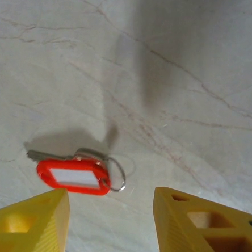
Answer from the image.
camera-to-red key near (74, 177) distance - 12.0 cm
TCP lateral offset to the red key near (74, 177) - left 1.9 cm
